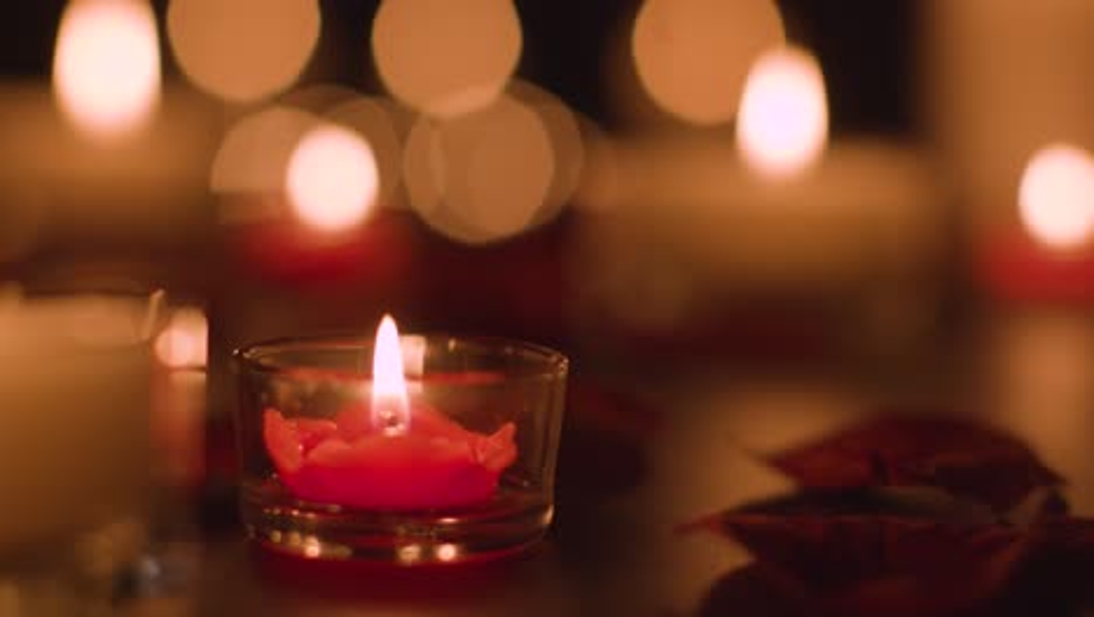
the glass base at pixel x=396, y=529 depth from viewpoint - 40.9 centimetres.
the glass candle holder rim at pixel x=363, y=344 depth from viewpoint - 45.7 centimetres.
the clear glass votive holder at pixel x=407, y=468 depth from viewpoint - 41.1 centimetres.
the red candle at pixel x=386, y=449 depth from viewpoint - 41.1 centimetres.
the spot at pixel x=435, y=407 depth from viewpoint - 43.4 centimetres.
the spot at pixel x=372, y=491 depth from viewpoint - 41.0 centimetres.
